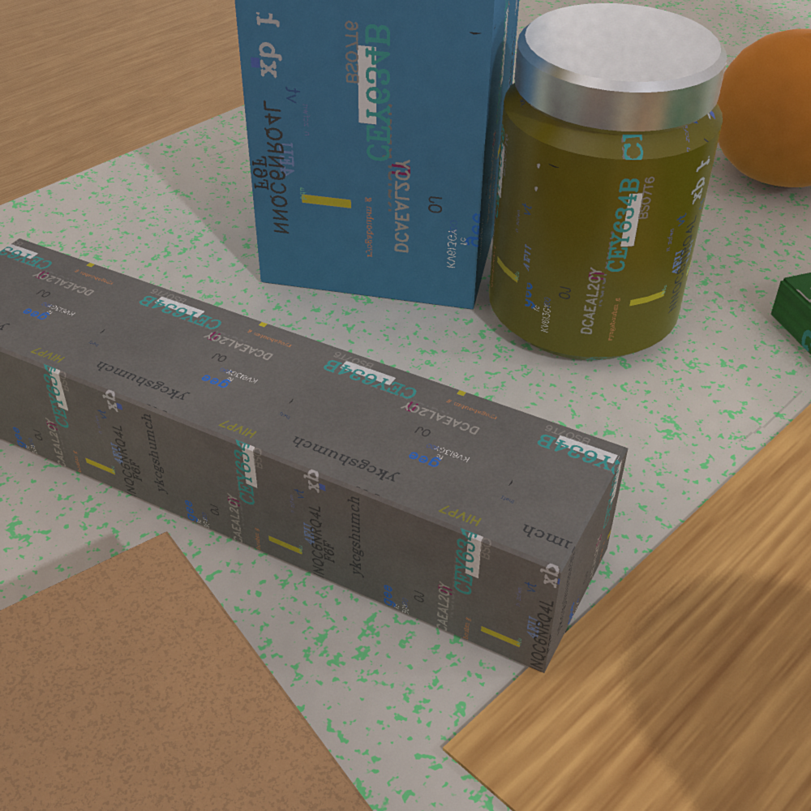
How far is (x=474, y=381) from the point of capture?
0.332 metres

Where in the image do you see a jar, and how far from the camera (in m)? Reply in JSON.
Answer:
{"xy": [603, 177], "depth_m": 0.292}

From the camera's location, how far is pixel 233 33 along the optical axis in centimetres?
247.7

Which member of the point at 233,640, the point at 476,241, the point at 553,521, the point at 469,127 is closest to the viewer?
the point at 233,640

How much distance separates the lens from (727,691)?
0.248m

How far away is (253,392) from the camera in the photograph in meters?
0.268

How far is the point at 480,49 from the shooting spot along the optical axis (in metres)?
0.301

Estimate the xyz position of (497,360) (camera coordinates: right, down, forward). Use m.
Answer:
(0.029, -0.014, 0.340)

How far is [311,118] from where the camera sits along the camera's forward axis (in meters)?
0.325

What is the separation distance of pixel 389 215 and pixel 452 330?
4.3 cm

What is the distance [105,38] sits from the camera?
2.447 metres

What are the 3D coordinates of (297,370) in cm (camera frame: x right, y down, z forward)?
(-2.8, -0.9, 27.4)

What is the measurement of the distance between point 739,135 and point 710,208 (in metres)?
0.028

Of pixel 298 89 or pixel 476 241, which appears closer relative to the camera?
pixel 298 89

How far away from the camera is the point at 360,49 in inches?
12.12

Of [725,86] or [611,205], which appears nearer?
[611,205]

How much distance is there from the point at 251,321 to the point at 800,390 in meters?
0.170

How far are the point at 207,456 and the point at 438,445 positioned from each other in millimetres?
57
